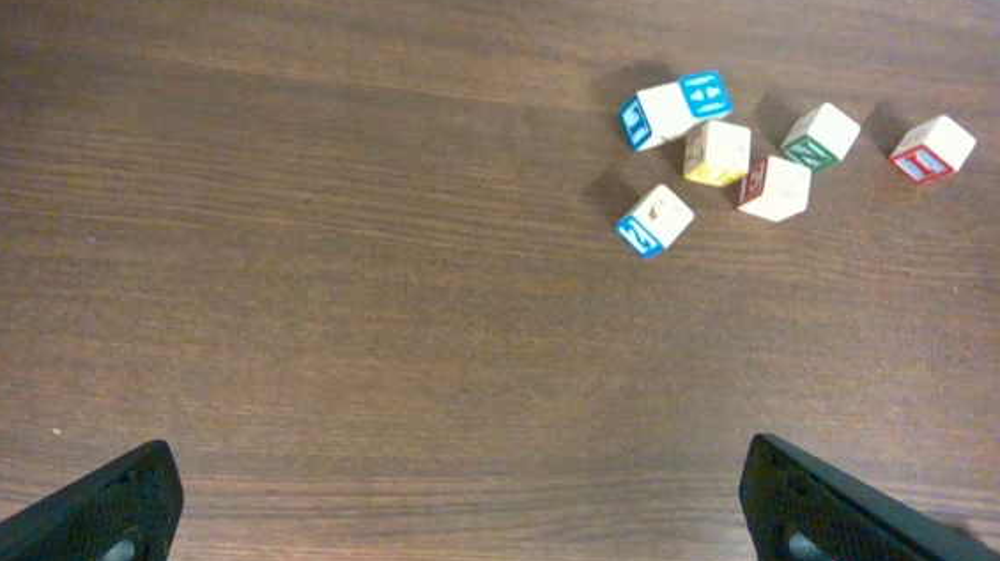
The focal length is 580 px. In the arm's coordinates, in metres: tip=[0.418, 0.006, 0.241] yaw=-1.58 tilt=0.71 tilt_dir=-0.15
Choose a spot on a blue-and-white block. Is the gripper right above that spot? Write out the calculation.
Blue-and-white block: at (666, 108)
Where the gripper would land: (409, 426)
Error right in the image: about 0.158 m
Error up in the image: about 0.200 m
Image right, in the arm's axes = (cos(yaw), sin(yaw)) = (cos(-1.58), sin(-1.58)) = (-0.009, -1.000)
Image up, in the arm's axes = (-sin(yaw), cos(yaw)) = (1.000, -0.009)
Move = error right * image right + error up * image up = 0.158 * (-0.009, -1.000) + 0.200 * (1.000, -0.009) = (0.199, -0.160) m
New position = tip + move = (0.418, 0.006) + (0.199, -0.160) = (0.617, -0.154) m
Length of the move = sqrt(0.199^2 + (-0.160)^2) = 0.255 m
Lined up (within 0.02 m)? 0.255 >= 0.02, so no
